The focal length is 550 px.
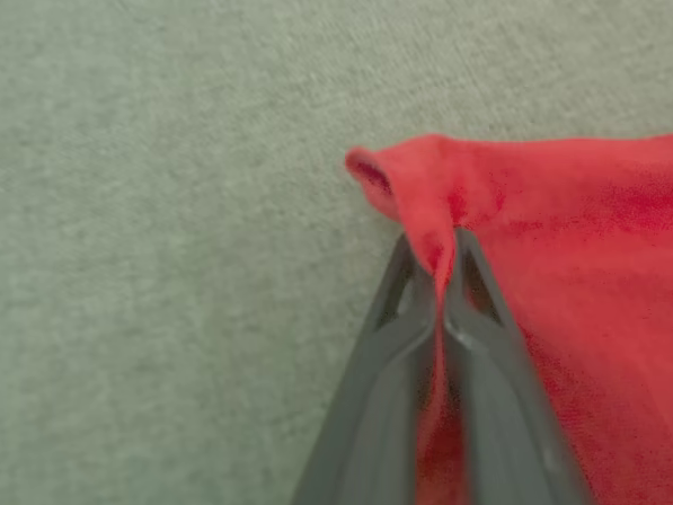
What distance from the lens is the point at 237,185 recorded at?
106 millimetres

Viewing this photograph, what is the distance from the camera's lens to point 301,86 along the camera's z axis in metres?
0.114

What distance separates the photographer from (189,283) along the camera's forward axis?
9.9 centimetres

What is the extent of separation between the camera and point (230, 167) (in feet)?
0.353

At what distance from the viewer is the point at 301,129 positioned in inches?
4.31

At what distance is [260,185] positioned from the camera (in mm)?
105

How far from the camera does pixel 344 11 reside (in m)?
0.121

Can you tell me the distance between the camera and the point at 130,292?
99mm

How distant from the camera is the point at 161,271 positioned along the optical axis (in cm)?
10.0
